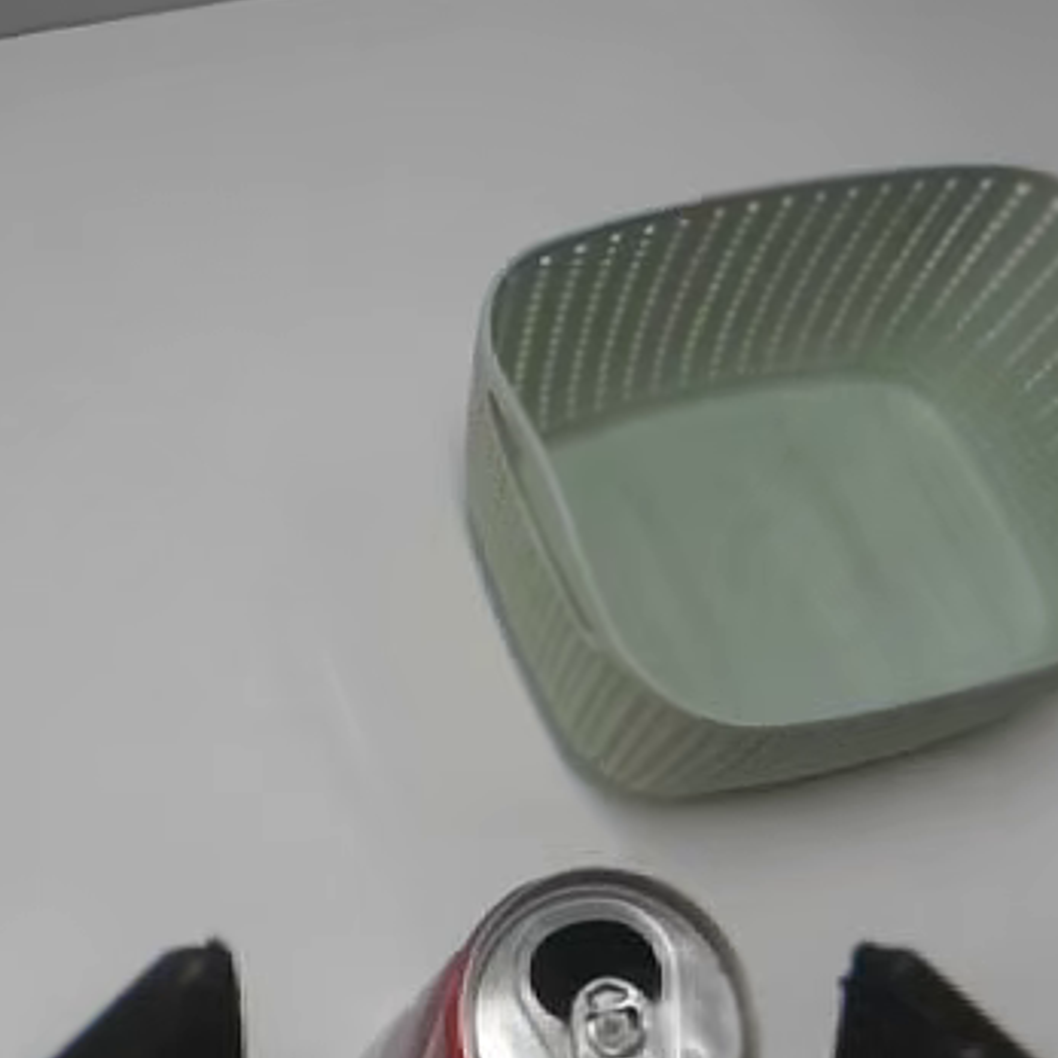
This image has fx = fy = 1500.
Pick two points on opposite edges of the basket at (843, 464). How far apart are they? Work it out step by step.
True size: about 15.8 cm
Edge pixels: (796, 187), (934, 740)
Apparent size = sqrt((934 - 796)^2 + (740 - 187)^2) = 570 px
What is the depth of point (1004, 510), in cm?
49.1
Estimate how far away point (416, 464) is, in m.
0.459
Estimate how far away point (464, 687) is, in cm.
43.0
